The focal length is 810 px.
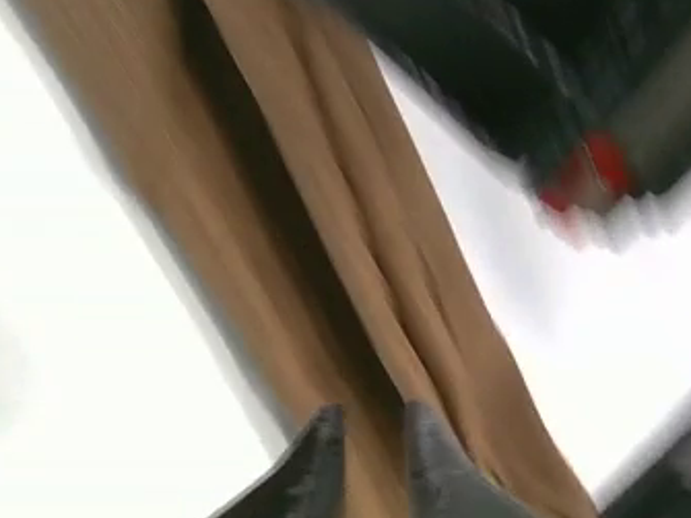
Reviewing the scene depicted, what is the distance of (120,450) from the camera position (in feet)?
0.687

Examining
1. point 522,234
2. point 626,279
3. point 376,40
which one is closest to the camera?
point 376,40

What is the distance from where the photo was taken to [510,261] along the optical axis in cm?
30.7

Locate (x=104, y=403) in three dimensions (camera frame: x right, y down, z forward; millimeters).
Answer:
(-61, 36, 207)

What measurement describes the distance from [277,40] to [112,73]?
0.048m

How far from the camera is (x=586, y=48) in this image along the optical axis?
15.5 centimetres

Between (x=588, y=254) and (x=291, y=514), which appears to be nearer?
(x=291, y=514)

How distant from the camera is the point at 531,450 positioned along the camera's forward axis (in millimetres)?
310

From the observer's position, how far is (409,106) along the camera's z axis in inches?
10.79

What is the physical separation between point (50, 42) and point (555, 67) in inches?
4.63

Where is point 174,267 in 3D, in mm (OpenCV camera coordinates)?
(-46, 2, 220)

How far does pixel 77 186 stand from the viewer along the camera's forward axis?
20.3 centimetres

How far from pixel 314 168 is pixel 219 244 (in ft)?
0.120

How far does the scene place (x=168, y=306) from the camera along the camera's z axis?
219 millimetres

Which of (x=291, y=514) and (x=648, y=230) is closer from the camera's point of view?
(x=291, y=514)

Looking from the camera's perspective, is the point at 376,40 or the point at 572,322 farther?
the point at 572,322

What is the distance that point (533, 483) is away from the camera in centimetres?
31.2

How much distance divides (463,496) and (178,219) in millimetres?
139

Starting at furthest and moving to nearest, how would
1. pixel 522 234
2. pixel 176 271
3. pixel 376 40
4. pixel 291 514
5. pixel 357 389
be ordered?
1. pixel 522 234
2. pixel 357 389
3. pixel 176 271
4. pixel 376 40
5. pixel 291 514

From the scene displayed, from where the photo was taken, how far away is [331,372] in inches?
9.87

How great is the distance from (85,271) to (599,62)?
0.425ft

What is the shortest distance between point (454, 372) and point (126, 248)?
0.122m

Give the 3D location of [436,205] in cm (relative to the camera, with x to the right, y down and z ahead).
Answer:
(3.1, -1.8, 27.4)
